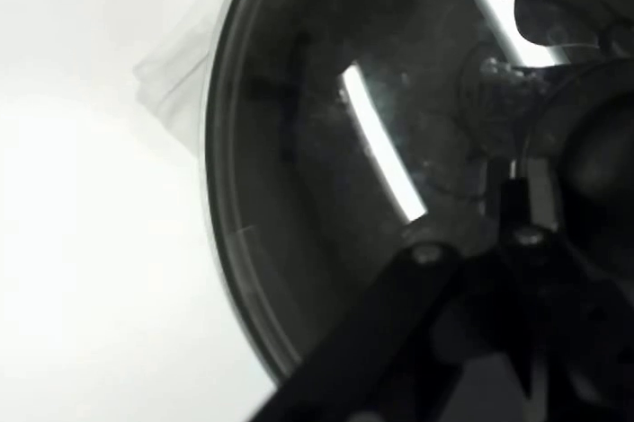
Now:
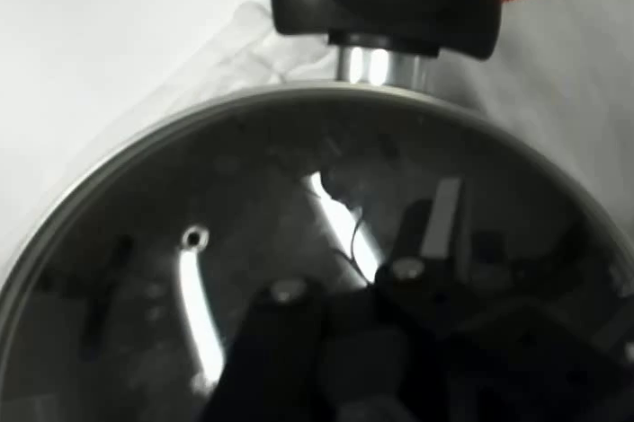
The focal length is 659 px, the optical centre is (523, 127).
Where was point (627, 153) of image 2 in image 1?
out of view
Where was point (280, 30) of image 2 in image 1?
out of view
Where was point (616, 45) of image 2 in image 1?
out of view
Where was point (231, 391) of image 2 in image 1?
on the gripper
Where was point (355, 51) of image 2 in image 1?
out of view
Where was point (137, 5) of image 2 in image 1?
out of view
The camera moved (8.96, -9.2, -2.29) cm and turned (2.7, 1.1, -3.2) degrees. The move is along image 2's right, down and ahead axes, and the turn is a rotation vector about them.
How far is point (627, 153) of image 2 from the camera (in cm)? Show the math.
Match in image 1: out of view, so can't triangulate
Depth by eye ≈ 34.6 cm
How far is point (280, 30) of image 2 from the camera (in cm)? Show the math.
Match in image 1: out of view, so can't triangulate
Depth by eye ≈ 23.6 cm
